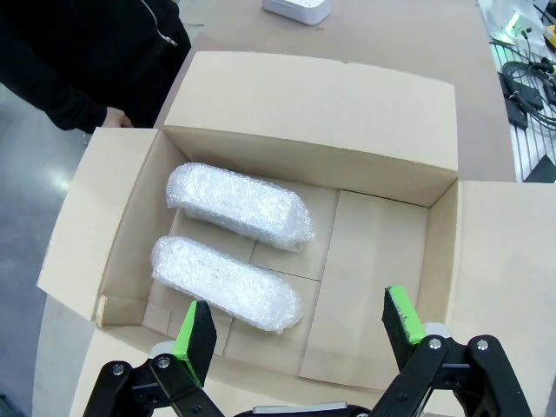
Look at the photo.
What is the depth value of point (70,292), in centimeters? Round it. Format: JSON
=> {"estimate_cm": 30}
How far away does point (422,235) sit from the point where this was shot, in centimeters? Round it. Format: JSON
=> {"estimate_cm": 38}
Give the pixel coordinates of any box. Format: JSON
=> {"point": [381, 139]}
